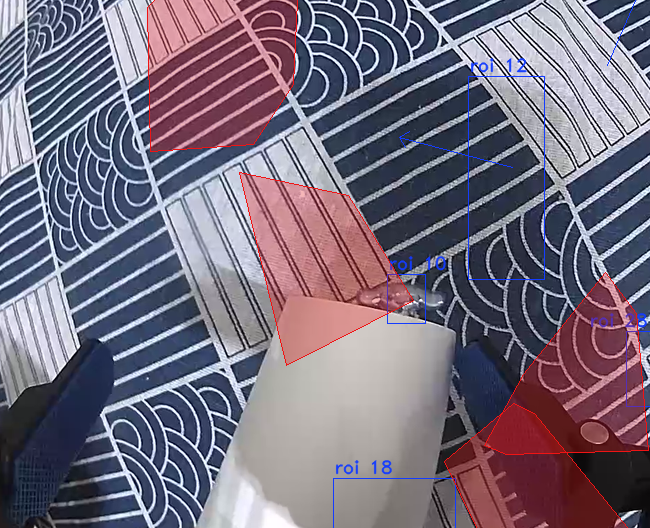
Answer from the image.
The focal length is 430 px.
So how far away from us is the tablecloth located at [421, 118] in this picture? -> 161 millimetres.
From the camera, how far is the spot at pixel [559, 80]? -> 148 millimetres.
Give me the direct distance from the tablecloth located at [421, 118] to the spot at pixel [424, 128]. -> 5 millimetres.
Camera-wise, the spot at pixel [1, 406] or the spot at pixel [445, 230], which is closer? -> The spot at pixel [445, 230].
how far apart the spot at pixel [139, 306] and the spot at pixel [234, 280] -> 49 millimetres.
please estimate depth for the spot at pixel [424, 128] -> 160 millimetres.
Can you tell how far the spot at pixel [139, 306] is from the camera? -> 179 millimetres.
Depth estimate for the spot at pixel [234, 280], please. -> 171 millimetres.
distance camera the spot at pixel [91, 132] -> 199 millimetres.
